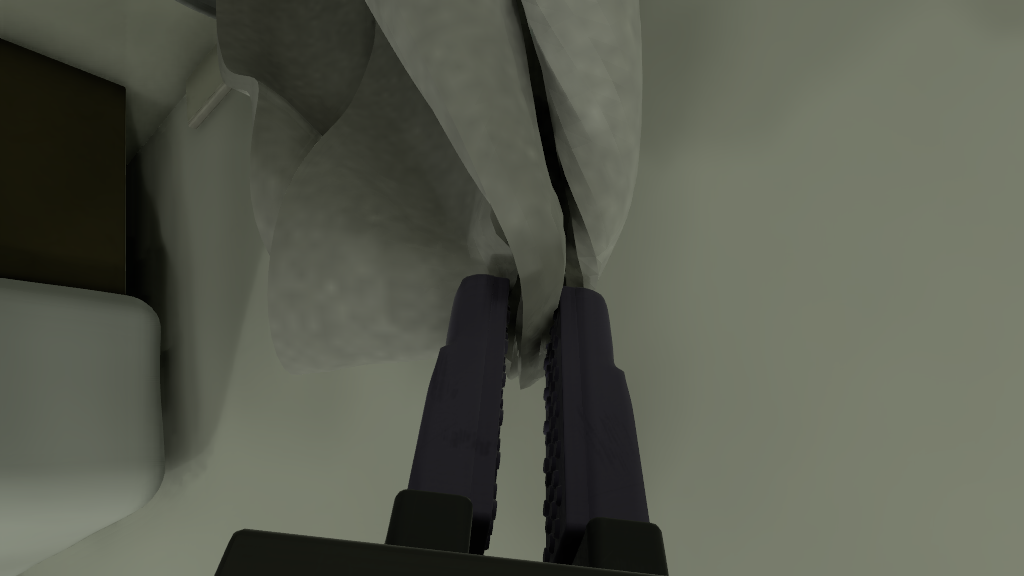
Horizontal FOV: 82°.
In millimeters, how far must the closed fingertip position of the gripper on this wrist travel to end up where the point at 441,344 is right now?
25

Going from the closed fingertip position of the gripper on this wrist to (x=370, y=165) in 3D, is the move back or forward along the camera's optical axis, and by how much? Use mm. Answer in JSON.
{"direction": "forward", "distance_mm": 24}

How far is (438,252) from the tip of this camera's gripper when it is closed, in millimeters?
24

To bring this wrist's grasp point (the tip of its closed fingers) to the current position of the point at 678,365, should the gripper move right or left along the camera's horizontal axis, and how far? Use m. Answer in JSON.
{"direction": "right", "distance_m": 0.071}

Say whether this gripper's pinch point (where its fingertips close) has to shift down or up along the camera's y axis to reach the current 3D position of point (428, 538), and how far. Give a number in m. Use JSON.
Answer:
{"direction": "down", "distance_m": 0.027}

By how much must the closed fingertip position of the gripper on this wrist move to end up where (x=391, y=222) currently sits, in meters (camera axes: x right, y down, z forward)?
(-0.032, -0.020, 0.008)

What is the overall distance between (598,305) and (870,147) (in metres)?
0.180

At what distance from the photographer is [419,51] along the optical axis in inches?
4.58

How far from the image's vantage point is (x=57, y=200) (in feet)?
1.725

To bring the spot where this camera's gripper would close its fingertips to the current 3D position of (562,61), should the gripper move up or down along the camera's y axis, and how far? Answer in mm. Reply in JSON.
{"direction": "up", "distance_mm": 50}

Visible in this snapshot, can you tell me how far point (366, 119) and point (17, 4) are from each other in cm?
57.2

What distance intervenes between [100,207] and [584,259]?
1.920 ft

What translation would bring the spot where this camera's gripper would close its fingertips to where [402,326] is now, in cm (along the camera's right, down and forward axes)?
(-2.9, 0.4, 0.6)

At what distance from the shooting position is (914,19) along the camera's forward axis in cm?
23.4

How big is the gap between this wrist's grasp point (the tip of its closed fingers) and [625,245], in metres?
0.175

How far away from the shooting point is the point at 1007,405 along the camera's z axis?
0.198m

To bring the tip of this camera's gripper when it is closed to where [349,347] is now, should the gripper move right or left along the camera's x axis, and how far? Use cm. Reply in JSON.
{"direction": "left", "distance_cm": 4.2}

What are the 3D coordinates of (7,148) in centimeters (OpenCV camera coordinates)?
(-43.4, -12.0, 51.2)

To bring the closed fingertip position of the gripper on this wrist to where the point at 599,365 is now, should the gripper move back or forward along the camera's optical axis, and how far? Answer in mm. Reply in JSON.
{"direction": "back", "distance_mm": 23}

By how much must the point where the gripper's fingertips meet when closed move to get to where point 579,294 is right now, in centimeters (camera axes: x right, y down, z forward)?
(1.0, -0.3, -0.8)
